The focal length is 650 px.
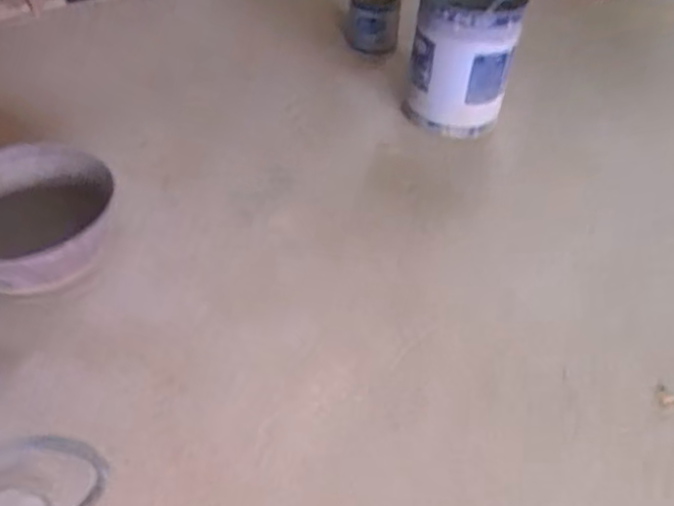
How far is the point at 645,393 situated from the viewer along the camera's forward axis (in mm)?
1141

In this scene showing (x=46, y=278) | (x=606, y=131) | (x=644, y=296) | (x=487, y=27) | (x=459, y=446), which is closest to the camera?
(x=459, y=446)

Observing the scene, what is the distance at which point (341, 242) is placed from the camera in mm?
1431

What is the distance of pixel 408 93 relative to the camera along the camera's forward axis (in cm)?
172.6

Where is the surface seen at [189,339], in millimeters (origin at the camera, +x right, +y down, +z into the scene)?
(-270, 158, 1196)

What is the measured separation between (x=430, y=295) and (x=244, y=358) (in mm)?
407

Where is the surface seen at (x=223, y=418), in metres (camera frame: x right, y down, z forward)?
(-0.192, 0.280, 1.110)

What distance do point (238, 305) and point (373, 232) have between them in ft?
1.209

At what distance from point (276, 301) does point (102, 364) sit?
33.8 cm

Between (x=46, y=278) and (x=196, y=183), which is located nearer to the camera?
(x=46, y=278)

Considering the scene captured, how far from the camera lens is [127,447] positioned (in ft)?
3.456

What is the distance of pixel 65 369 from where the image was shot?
1142 mm

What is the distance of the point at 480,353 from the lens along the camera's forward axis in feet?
4.059

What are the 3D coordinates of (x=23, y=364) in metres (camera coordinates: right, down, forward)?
(-0.543, 0.194, 1.145)

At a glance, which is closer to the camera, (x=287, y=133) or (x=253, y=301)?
(x=253, y=301)

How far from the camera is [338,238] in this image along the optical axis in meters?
1.438

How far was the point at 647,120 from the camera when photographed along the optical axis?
5.766 feet

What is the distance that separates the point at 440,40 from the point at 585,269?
0.674 m

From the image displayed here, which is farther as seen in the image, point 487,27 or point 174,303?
point 487,27

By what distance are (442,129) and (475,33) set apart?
0.275 meters

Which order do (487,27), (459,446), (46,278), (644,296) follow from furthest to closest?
(487,27), (644,296), (46,278), (459,446)

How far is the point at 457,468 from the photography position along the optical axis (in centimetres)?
106.8

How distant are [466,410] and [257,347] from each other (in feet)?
1.293
